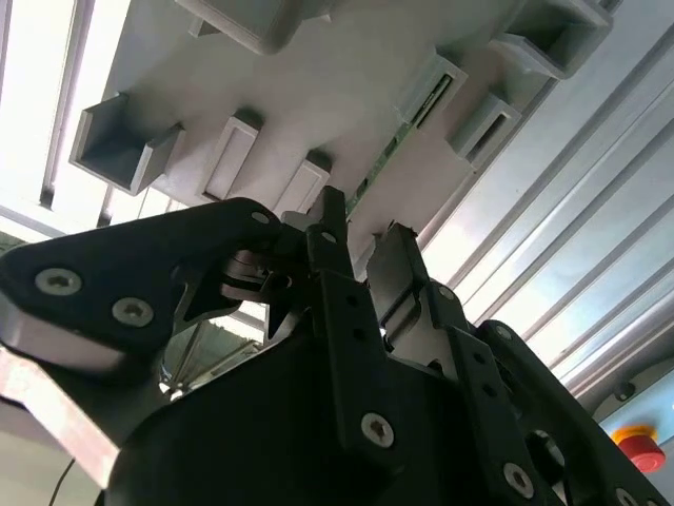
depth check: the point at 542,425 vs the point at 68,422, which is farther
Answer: The point at 542,425.
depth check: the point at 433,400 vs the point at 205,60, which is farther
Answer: The point at 205,60.
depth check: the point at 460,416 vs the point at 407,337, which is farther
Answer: The point at 407,337.
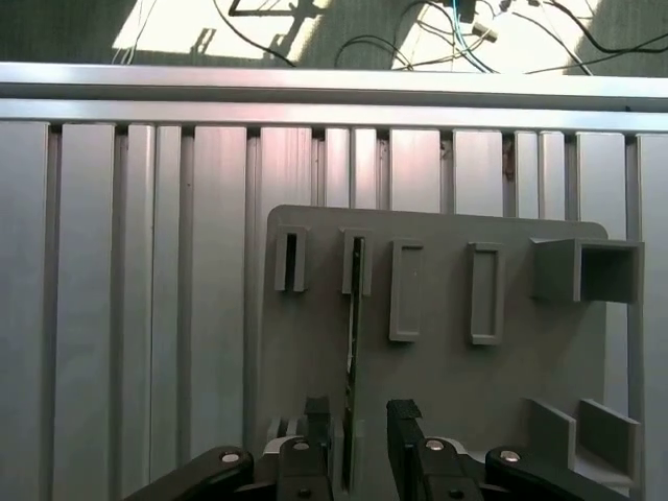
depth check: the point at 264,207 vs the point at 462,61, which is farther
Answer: The point at 462,61.
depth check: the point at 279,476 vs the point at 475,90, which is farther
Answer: The point at 475,90.
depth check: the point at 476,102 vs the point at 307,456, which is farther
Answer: The point at 476,102.
